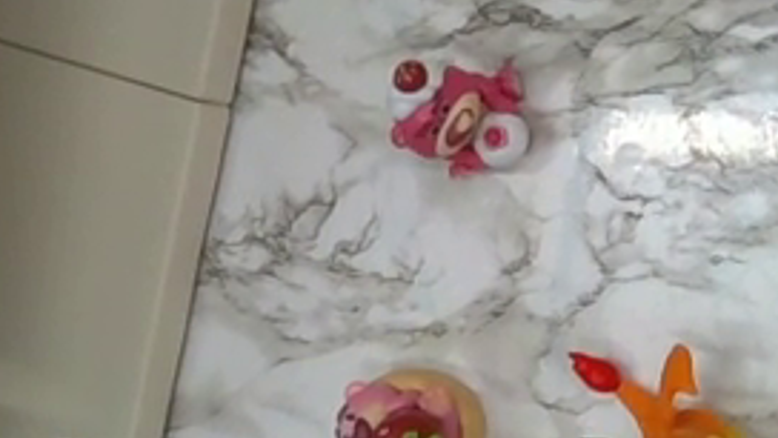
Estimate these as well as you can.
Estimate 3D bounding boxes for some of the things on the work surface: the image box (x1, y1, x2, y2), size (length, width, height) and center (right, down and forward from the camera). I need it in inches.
- pink toy figurine: [389, 60, 529, 177]; [1.5, 1.5, 2.5]; [1.2, -1.6, 17.8] in

